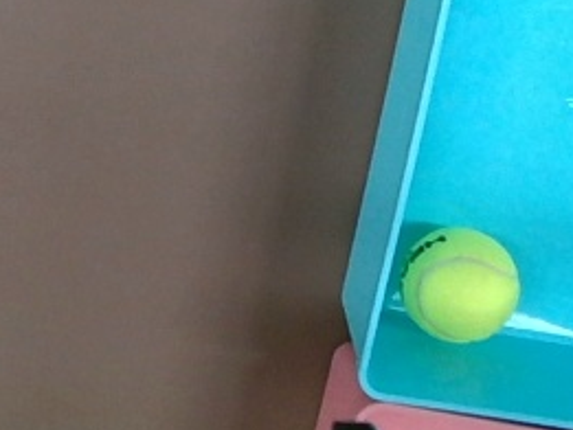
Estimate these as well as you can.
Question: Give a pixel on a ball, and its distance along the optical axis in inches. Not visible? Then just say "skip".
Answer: column 459, row 284, 20.0 inches

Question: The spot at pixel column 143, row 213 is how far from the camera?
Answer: 20.7 inches

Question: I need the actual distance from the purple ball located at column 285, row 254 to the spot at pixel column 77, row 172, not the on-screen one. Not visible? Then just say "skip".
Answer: skip

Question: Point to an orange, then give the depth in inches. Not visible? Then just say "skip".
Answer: skip

